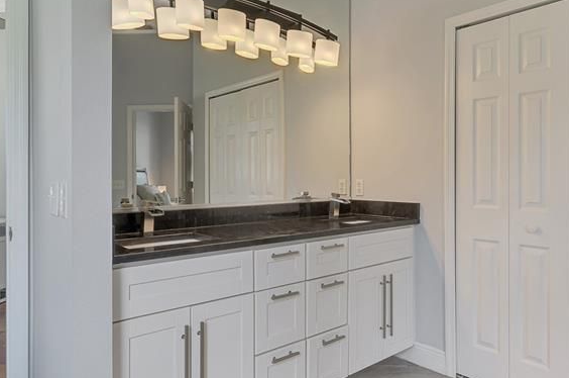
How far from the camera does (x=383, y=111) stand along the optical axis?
2925 mm

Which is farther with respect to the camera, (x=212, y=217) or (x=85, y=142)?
(x=212, y=217)

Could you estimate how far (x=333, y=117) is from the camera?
3092 millimetres

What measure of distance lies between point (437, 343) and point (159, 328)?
174cm

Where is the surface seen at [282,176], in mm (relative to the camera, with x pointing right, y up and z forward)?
(-9, 82, 2876)

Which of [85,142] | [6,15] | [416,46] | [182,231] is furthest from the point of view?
[416,46]

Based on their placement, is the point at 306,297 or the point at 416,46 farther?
the point at 416,46

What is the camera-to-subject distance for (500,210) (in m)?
2.40

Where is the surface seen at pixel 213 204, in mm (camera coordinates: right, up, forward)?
(-380, -80, 2481)

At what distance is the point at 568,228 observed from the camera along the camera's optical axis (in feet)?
7.05

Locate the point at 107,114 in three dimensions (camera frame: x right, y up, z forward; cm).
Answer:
(-55, 23, 143)

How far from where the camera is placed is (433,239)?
2699mm

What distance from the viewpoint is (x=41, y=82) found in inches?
68.4

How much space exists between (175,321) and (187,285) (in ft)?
0.43

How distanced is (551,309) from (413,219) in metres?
0.83

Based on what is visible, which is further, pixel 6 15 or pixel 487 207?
pixel 487 207

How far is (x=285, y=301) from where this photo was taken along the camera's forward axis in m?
2.03

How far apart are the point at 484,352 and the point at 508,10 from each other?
1.77 m

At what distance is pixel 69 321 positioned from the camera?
56.0 inches

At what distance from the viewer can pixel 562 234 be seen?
2.17 meters

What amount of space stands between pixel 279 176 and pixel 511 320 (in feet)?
4.84

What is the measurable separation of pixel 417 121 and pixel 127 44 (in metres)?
1.66

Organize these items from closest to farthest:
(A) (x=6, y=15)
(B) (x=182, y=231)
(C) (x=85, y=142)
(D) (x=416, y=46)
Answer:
(C) (x=85, y=142), (A) (x=6, y=15), (B) (x=182, y=231), (D) (x=416, y=46)
